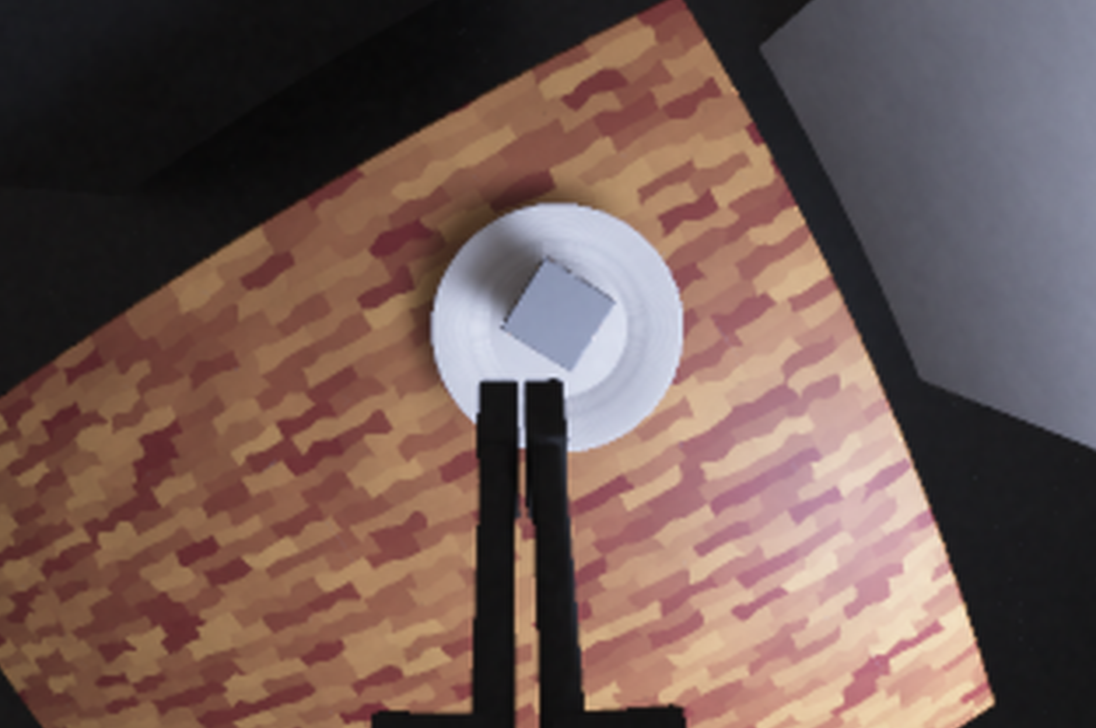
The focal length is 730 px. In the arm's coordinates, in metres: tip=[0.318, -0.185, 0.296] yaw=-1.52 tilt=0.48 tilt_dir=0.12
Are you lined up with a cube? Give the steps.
Cube: at (558, 313)
Going straight down, the gripper lands at: (538, 296)
Offset right in the image ~ 0.011 m
Offset up in the image ~ -0.011 m
Image right, in the arm's axes = (cos(yaw), sin(yaw)) = (cos(-1.52), sin(-1.52)) = (0.051, -0.999)
Image up, in the arm's axes = (-sin(yaw), cos(yaw)) = (0.999, 0.051)
Move = offset right * image right + offset up * image up = 0.011 * (0.051, -0.999) + (-0.011) * (0.999, 0.051) = (-0.010, -0.012) m
Target = tip + move = (0.318, -0.185) + (-0.010, -0.012) = (0.308, -0.197) m
Distance to move = sqrt((-0.010)**2 + (-0.012)**2) = 0.016 m
Lined up (within 0.02 m)? 0.016 < 0.02, so yes
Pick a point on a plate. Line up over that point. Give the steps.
Plate: at (621, 351)
Going straight down, the gripper lands at: (538, 296)
Offset right in the image ~ 0.053 m
Offset up in the image ~ -0.042 m
Image right, in the arm's axes = (cos(yaw), sin(yaw)) = (cos(-1.52), sin(-1.52)) = (0.051, -0.999)
Image up, in the arm's axes = (-sin(yaw), cos(yaw)) = (0.999, 0.051)
Move = offset right * image right + offset up * image up = 0.053 * (0.051, -0.999) + (-0.042) * (0.999, 0.051) = (-0.039, -0.055) m
Target = tip + move = (0.318, -0.185) + (-0.039, -0.055) = (0.279, -0.240) m
Distance to move = sqrt((-0.039)**2 + (-0.055)**2) = 0.067 m
Lined up before the move (within 0.02 m)? 0.067 >= 0.02, so no
